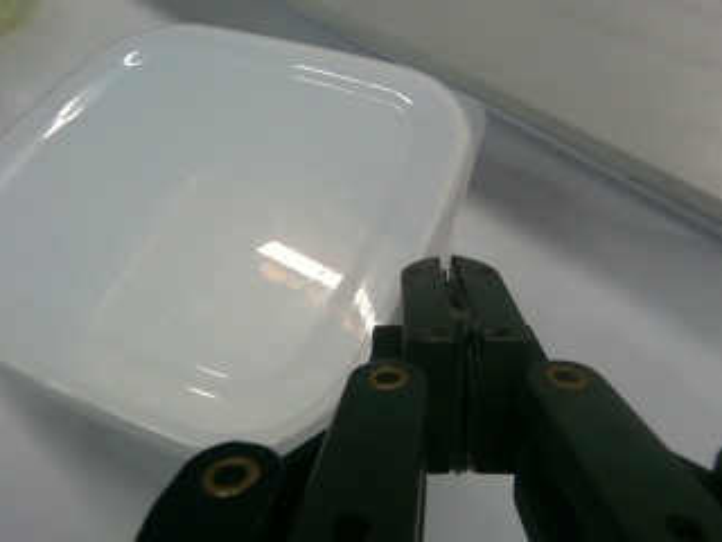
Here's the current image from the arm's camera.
(1) Distance, the container at 197,226 to the spot at pixel 380,342? Not visible? Then just say skip.
Solution: 12.5 cm
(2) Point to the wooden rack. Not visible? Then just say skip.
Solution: skip
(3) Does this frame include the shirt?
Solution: no
